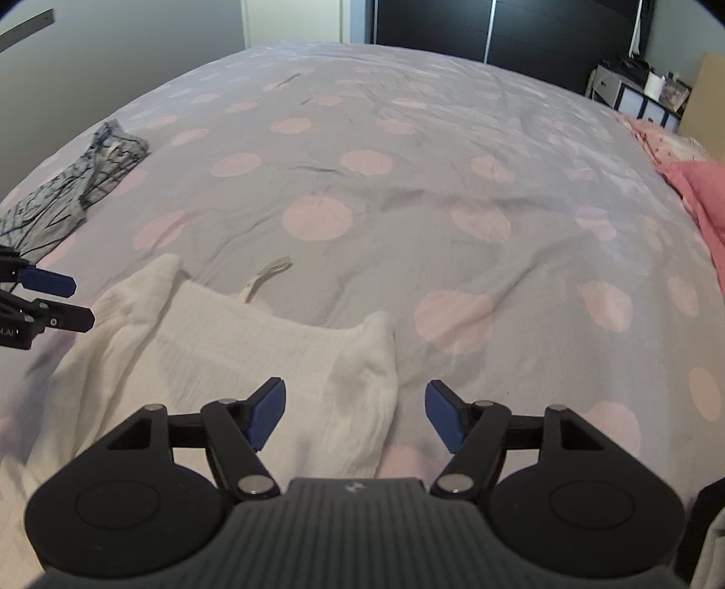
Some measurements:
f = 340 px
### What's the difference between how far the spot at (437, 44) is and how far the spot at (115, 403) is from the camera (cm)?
142 cm

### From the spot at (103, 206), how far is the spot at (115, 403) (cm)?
32 cm

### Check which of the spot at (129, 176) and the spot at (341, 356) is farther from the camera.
the spot at (129, 176)

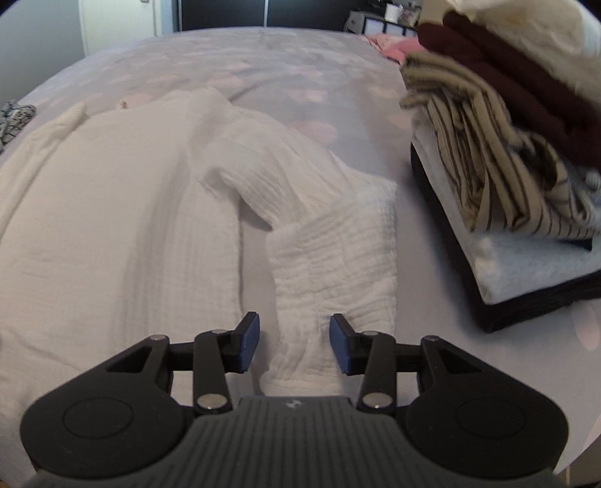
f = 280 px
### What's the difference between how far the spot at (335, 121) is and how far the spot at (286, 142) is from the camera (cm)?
8 cm

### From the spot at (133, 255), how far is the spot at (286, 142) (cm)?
19 cm

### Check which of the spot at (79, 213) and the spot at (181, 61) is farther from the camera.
the spot at (181, 61)

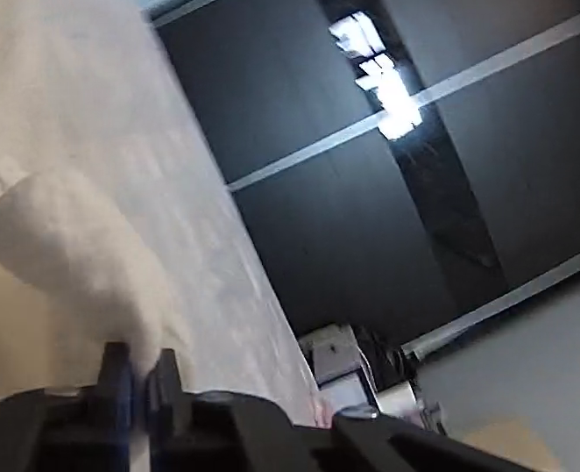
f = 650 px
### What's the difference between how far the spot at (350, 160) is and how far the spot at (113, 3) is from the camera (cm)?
141 cm

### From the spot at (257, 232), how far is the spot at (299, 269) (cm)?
23 cm

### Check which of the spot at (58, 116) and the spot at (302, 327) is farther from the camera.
the spot at (302, 327)

